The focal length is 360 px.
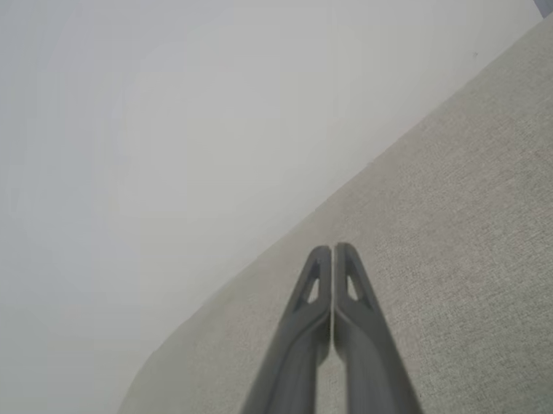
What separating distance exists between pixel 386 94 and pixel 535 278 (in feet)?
1.418

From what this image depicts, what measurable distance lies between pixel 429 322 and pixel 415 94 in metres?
0.434

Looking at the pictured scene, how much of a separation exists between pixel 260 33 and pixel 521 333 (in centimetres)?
48.9

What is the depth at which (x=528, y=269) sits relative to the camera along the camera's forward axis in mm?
189

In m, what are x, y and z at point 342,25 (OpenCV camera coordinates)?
(0.096, -0.268, 0.510)

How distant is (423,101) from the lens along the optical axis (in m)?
0.554

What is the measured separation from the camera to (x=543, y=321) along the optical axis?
0.168 m

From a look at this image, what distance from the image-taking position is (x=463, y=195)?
26.2 cm

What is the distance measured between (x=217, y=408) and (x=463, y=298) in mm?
273

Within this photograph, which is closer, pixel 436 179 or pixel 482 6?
pixel 436 179

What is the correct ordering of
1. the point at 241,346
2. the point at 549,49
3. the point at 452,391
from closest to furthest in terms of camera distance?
the point at 452,391
the point at 549,49
the point at 241,346

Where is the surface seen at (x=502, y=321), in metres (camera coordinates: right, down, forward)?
(0.124, 0.064, 0.186)

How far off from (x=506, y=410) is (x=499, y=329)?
0.040 m

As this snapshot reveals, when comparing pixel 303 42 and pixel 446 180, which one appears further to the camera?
pixel 303 42

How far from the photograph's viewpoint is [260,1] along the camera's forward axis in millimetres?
499

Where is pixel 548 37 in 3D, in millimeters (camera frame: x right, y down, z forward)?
(260, -163, 304)

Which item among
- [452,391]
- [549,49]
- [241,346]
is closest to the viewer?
[452,391]

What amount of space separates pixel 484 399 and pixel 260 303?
0.284 meters

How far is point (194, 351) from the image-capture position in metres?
0.526

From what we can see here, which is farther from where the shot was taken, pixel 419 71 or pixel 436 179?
pixel 419 71

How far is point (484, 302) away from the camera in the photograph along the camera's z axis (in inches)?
7.87

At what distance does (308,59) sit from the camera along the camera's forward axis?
532 millimetres

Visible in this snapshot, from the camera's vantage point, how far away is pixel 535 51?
1.001 feet
